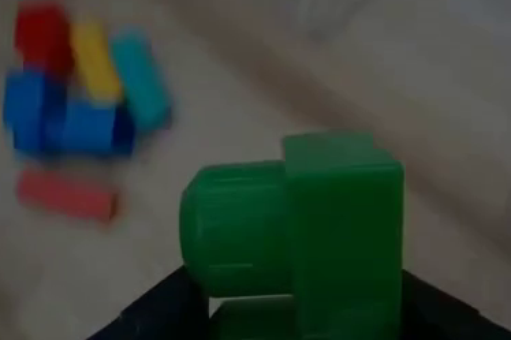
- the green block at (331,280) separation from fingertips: 32 millimetres
